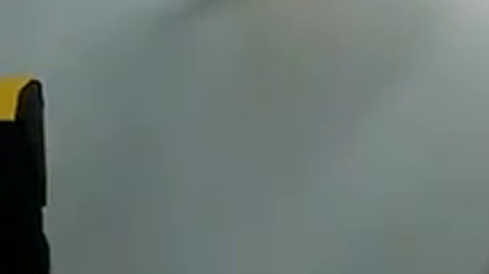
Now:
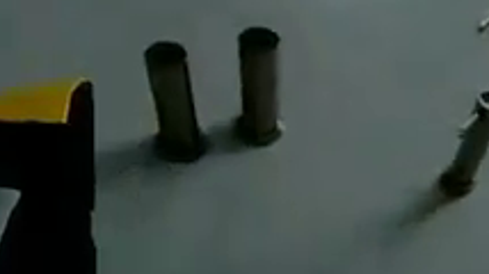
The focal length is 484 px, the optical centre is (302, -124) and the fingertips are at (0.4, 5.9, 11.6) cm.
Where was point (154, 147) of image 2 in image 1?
out of view
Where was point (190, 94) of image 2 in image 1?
out of view
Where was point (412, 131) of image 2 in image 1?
out of view
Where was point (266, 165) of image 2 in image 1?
out of view
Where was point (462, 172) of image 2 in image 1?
out of view
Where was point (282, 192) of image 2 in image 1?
out of view
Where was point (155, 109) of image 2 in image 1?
out of view
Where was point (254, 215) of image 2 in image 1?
[39, 18]
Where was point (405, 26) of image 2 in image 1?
out of view
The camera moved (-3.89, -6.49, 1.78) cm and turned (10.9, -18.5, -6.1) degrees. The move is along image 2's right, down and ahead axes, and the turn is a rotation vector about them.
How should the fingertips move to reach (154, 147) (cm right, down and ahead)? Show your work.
Same point in image 1: out of view, so can't triangulate
Estimated depth ~ 21.2 cm
Right of the camera ~ -7.6 cm
Down from the camera ~ 13.9 cm
Offset = (right, down, depth) - fingertips = (-7.6, 13.9, 21.2) - (0.4, 5.9, 11.6) = (-8.0, 8.0, 9.6) cm
Would the fingertips close on that exact spot? no
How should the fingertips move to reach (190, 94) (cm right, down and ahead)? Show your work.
Same point in image 1: out of view, so can't triangulate
Estimated depth ~ 20.3 cm
Right of the camera ~ -5.2 cm
Down from the camera ~ 10.1 cm
Offset = (right, down, depth) - fingertips = (-5.2, 10.1, 20.3) - (0.4, 5.9, 11.6) = (-5.6, 4.2, 8.7) cm
Would the fingertips close on that exact spot? no
